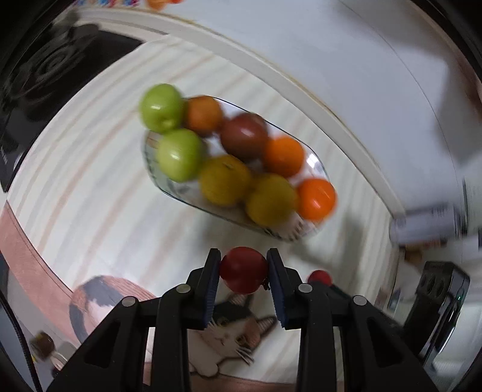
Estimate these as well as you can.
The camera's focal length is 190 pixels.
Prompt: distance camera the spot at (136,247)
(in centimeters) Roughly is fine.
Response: About 18 centimeters.

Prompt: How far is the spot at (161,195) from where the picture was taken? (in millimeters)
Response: It's about 205 millimeters away.

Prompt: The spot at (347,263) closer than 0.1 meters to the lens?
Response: No.

